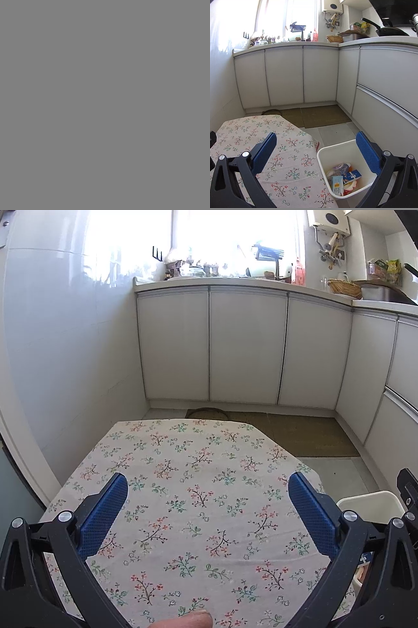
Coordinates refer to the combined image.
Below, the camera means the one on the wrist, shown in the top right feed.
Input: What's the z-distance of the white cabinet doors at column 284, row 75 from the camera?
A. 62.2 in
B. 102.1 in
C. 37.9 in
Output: C.
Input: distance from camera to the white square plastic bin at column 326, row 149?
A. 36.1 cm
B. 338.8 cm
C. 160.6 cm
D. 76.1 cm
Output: A.
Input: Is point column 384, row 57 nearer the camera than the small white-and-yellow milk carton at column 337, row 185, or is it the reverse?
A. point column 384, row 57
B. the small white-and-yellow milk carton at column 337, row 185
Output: B.
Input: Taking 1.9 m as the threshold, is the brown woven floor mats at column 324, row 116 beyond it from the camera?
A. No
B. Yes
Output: A.
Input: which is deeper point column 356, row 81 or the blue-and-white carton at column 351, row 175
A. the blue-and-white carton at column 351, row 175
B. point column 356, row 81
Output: B.
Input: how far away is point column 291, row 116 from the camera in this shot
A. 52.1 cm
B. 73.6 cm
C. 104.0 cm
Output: C.
